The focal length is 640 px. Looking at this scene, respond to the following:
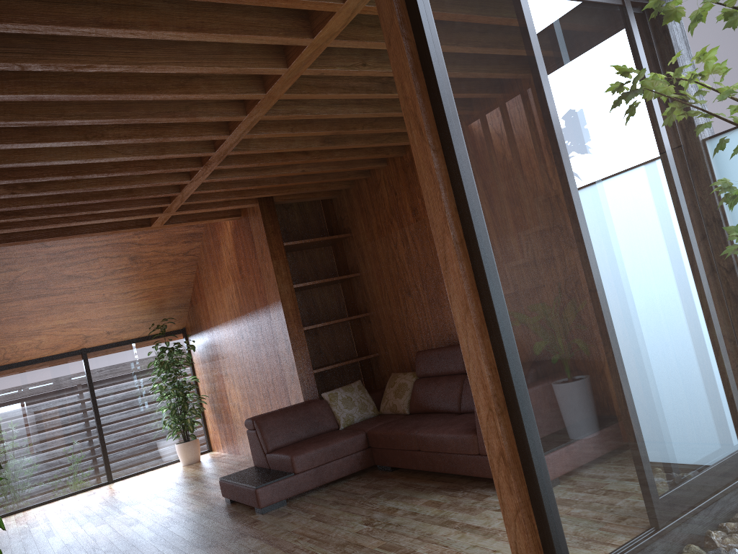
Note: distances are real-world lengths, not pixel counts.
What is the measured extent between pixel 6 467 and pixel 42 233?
10.5 ft

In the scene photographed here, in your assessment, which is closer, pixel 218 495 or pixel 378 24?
pixel 378 24

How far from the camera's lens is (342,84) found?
348 cm

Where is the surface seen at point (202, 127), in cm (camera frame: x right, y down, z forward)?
(-100, -87, 362)

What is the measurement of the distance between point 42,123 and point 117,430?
527cm

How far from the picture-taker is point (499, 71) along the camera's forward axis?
202cm

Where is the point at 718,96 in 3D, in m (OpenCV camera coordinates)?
(0.79, -0.43, 1.48)

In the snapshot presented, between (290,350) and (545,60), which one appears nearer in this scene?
(545,60)

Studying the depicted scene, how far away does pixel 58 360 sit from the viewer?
720cm

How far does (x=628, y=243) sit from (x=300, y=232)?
183 inches

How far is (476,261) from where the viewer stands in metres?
2.21

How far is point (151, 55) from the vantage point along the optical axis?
2659 mm

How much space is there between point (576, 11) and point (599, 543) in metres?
1.58

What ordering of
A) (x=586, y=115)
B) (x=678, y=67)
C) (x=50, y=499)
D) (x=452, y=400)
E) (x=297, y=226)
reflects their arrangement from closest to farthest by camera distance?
(x=678, y=67)
(x=586, y=115)
(x=452, y=400)
(x=297, y=226)
(x=50, y=499)

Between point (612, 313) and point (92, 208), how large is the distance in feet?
12.8

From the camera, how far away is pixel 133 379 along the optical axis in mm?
7570

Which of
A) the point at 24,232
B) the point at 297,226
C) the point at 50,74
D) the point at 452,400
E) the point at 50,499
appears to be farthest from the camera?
the point at 50,499

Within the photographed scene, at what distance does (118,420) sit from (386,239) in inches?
163

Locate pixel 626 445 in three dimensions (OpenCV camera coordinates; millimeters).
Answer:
(715, 476, 1849)

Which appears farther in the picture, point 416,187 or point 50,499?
point 50,499

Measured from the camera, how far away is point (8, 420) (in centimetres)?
684

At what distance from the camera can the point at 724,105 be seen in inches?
57.9

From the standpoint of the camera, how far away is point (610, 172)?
1.75 meters
